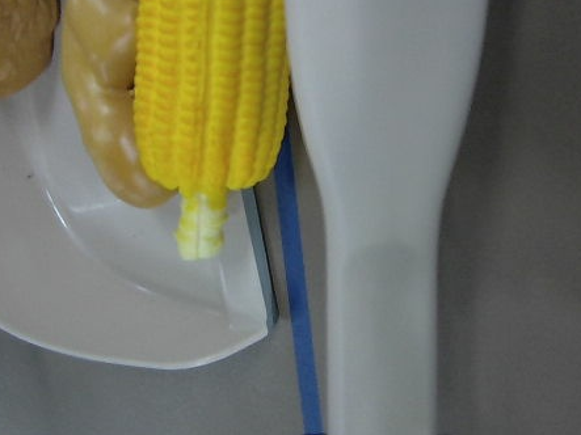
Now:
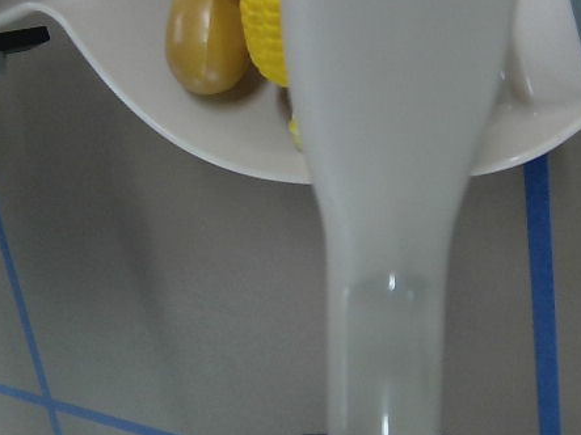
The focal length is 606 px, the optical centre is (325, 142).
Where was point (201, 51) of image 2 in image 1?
moved
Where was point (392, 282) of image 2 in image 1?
moved
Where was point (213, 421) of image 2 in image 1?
out of view
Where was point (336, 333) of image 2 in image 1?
moved
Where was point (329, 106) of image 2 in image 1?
moved
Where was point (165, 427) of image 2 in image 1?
out of view
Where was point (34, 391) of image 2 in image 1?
out of view
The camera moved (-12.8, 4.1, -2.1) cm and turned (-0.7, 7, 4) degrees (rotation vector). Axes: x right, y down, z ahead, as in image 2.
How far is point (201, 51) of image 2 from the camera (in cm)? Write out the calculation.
Same point in image 1: it moved, so can't triangulate
Depth ≈ 21.7 cm
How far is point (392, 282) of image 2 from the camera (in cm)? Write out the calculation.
Same point in image 1: it moved, so can't triangulate
Depth ≈ 11.8 cm
